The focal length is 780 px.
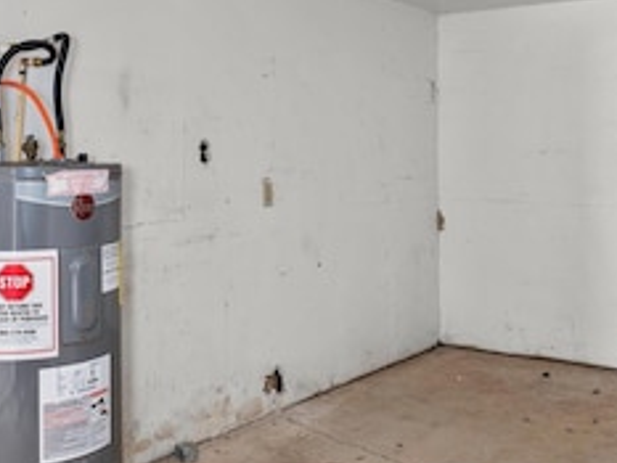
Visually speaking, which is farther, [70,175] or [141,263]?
[141,263]

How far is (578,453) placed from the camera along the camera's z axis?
3.44 metres

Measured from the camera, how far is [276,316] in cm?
388

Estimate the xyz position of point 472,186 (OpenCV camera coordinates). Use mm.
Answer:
(1044, -307, 5097)

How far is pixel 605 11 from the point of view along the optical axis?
458 cm

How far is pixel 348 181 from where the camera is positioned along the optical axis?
4365mm

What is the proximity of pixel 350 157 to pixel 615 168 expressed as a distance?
1.57m

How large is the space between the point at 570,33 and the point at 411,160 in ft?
3.93

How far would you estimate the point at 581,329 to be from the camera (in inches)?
190

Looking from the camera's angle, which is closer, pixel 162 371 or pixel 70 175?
pixel 70 175

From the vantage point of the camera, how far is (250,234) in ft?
12.1

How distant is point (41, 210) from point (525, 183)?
3.58 metres

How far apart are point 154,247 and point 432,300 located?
8.15 feet

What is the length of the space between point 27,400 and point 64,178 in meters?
0.58

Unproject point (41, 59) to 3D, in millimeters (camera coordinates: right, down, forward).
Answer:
(-911, -586, 2533)

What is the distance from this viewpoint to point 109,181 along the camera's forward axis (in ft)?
6.96

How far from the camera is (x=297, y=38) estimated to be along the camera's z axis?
3.91 meters

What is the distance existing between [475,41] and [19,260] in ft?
12.3

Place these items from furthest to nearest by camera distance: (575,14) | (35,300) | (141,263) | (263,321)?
(575,14)
(263,321)
(141,263)
(35,300)

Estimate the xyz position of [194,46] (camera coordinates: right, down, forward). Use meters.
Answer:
(-0.50, -0.81, 3.29)

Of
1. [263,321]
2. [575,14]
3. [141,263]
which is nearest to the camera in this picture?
[141,263]

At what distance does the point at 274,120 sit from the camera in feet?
12.4

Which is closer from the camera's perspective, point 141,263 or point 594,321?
point 141,263
